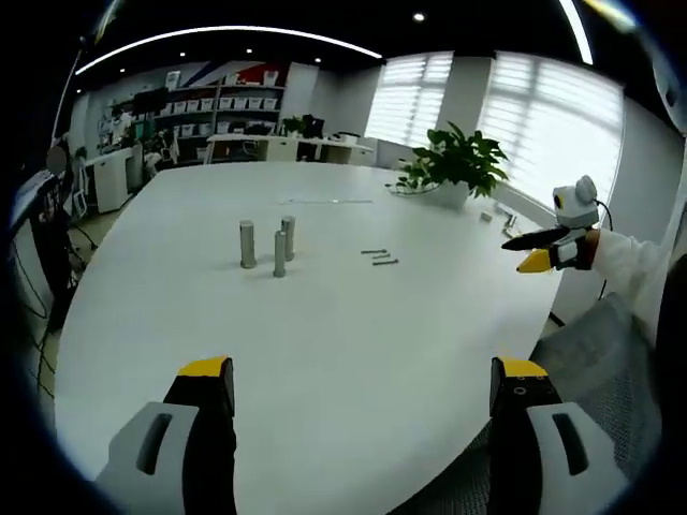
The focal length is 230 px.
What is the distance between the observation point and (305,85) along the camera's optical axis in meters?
3.957

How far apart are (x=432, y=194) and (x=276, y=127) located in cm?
469.1

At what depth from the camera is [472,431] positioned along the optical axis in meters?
0.153

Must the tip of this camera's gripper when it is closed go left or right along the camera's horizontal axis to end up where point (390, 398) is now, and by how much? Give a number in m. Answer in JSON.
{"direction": "right", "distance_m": 0.026}

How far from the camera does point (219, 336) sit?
19.3 cm

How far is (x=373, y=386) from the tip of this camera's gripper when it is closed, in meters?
0.096

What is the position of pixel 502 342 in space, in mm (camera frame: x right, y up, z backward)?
(210, -118, -267)

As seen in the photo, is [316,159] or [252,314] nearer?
[252,314]

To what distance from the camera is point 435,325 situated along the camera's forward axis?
27.8 centimetres

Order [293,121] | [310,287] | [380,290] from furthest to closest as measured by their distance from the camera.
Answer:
[293,121]
[380,290]
[310,287]

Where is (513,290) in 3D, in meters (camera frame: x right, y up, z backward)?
(0.336, -0.062, -0.407)

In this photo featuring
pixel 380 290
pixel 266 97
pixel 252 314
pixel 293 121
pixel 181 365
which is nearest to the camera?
pixel 181 365

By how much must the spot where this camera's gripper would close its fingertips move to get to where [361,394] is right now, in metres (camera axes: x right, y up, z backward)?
(-0.001, -0.062, -0.066)

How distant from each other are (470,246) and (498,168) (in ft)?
1.369

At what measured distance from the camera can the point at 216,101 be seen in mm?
3093

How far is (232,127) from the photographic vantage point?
3640 mm

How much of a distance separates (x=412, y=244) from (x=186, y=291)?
16.72 inches

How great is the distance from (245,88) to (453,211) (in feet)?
16.641

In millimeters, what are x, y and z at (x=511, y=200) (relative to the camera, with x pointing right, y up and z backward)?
(1612, 648, -1937)

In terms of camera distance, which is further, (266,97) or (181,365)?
(266,97)

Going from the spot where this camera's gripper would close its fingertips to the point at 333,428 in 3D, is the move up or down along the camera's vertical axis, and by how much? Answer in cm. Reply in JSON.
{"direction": "down", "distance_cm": 7.8}

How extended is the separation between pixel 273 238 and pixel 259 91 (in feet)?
16.901

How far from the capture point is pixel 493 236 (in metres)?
0.699

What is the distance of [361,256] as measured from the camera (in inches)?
15.15

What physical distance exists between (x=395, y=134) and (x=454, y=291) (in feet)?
12.081

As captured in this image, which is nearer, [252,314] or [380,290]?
[252,314]

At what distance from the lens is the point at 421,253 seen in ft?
1.465
